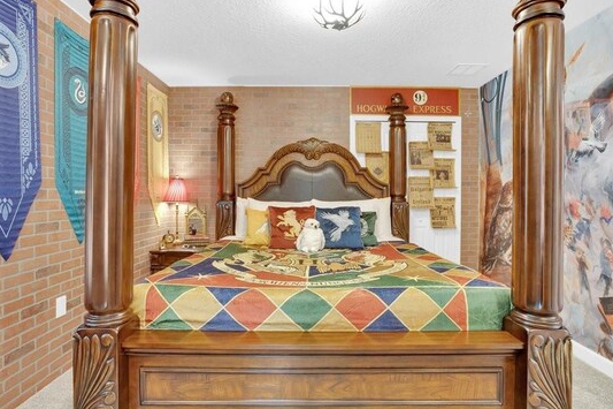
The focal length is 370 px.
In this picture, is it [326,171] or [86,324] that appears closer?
[86,324]

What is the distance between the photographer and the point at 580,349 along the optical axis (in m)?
2.88

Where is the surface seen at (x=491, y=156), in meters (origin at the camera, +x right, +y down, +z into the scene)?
(2.10, -0.55, 4.20)

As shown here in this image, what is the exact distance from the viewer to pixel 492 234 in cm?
423

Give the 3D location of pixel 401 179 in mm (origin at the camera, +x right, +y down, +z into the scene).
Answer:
(1032, -275, 4013)

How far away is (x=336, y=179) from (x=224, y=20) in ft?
6.44

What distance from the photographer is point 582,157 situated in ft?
9.35

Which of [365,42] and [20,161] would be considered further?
[365,42]

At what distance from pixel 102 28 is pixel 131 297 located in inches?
43.3

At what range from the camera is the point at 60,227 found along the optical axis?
2.55 metres

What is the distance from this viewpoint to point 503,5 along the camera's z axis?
8.43 ft

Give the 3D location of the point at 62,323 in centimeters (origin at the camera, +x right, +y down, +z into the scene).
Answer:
(-167, 81, 258)

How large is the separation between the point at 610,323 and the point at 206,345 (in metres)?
2.77

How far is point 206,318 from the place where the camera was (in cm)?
172

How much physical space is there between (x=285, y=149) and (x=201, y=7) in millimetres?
1789

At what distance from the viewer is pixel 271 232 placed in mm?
3285

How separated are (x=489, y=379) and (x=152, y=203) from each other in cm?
344

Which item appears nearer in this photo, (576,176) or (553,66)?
(553,66)

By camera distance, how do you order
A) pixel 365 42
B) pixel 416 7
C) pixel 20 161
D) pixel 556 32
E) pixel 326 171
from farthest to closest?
1. pixel 326 171
2. pixel 365 42
3. pixel 416 7
4. pixel 20 161
5. pixel 556 32

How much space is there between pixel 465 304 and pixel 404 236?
2.20 meters

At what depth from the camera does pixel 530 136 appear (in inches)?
59.4

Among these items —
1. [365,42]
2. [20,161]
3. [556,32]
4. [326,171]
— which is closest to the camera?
[556,32]

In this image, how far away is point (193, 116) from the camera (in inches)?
172
